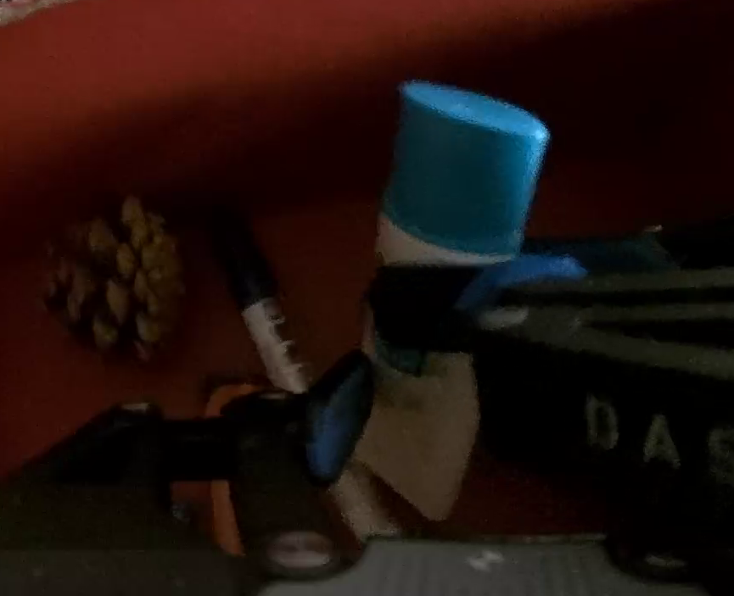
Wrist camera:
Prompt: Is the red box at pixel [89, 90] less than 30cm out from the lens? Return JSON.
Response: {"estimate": true}

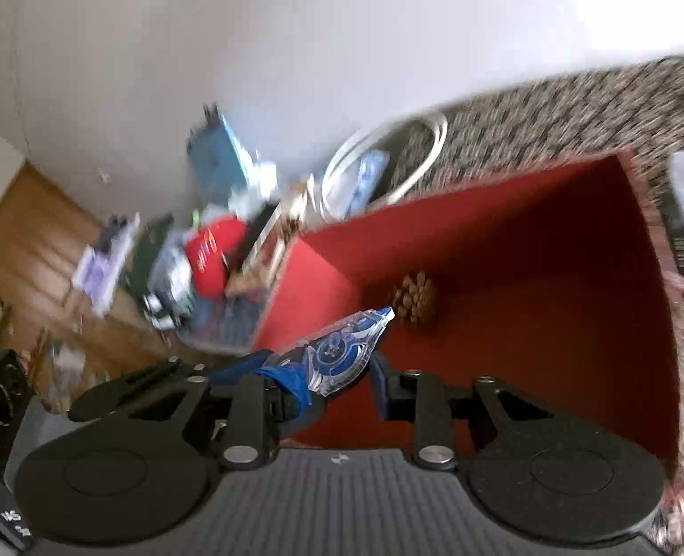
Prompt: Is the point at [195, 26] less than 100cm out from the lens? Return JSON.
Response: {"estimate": true}

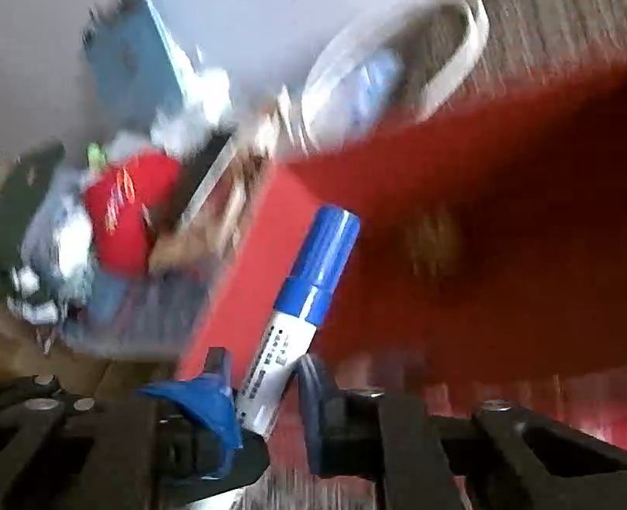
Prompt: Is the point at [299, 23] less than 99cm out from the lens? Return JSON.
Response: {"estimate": true}

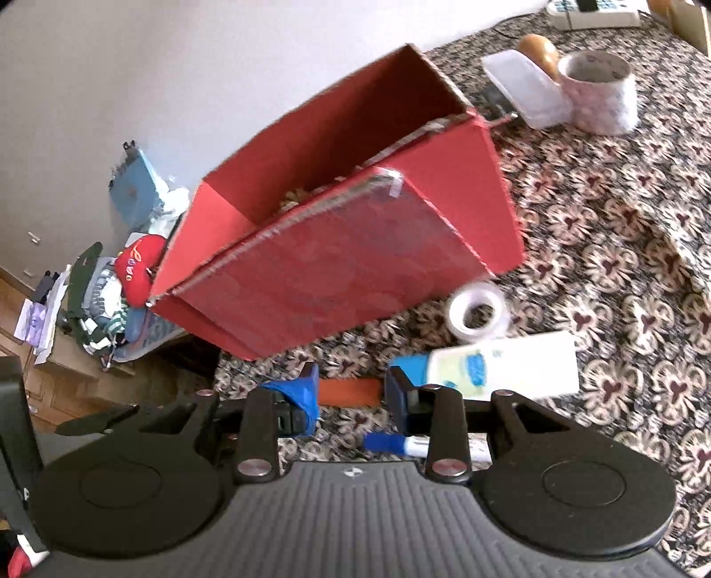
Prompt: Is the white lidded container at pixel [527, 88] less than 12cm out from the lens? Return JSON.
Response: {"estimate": false}

